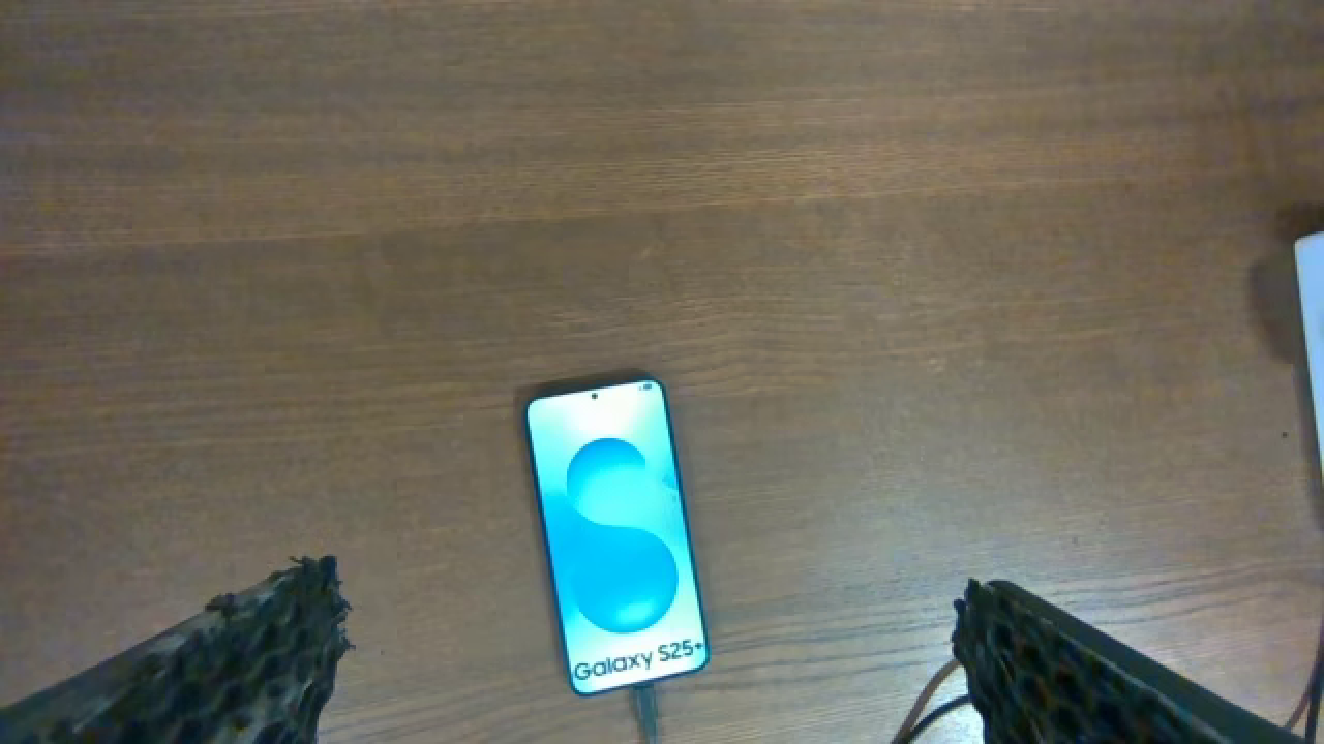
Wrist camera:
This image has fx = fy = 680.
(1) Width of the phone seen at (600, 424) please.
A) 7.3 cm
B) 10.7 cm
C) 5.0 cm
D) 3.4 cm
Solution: A)
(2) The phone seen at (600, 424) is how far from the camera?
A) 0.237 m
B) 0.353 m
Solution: B)
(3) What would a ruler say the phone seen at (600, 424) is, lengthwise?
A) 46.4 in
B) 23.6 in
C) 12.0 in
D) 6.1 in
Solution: D)
